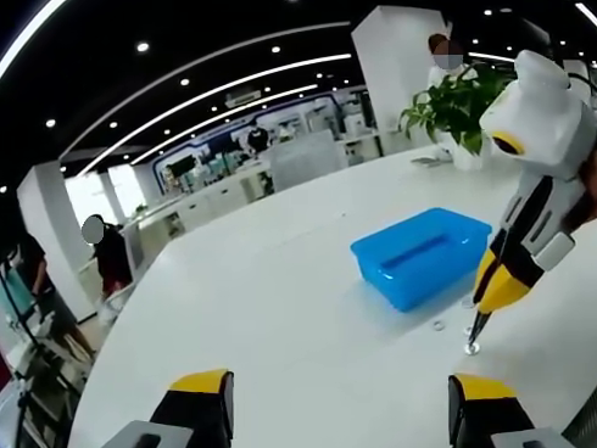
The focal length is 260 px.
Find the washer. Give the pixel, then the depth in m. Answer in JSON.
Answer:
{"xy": [470, 351], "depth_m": 0.183}

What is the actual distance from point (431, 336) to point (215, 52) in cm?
389.9

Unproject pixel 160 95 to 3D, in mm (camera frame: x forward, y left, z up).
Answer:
(3558, 2450, 2215)

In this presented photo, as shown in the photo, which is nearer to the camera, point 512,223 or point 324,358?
point 512,223

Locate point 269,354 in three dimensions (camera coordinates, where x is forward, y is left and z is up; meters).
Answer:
(0.287, 0.040, -0.159)

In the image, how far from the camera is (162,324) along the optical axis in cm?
44.6

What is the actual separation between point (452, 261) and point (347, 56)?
5139 millimetres

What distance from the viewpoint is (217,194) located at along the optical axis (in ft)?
8.710

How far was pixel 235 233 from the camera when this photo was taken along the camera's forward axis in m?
0.813

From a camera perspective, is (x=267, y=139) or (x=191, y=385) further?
(x=267, y=139)

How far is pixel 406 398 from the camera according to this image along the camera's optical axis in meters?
0.172

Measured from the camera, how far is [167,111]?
4097 mm

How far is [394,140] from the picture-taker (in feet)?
10.113

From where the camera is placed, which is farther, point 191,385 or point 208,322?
point 208,322

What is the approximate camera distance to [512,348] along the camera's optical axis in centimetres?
15.9

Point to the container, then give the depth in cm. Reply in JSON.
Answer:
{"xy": [420, 253], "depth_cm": 35.6}

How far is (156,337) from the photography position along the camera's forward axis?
1.340ft

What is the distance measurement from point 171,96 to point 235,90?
1310mm

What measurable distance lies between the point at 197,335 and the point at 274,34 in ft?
12.344
